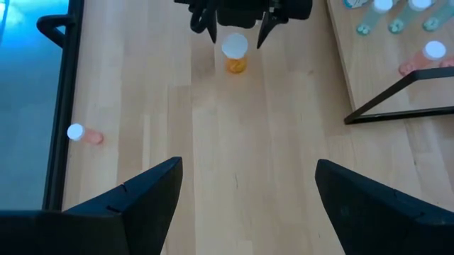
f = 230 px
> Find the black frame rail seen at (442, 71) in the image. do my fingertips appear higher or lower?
lower
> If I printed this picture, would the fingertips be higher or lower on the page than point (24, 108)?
lower
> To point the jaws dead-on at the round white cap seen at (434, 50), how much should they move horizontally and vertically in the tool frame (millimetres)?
right by 276; up by 51
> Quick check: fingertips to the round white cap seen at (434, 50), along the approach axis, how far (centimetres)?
24.1
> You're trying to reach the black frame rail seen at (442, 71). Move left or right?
right
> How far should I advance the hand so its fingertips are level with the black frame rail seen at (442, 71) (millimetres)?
145
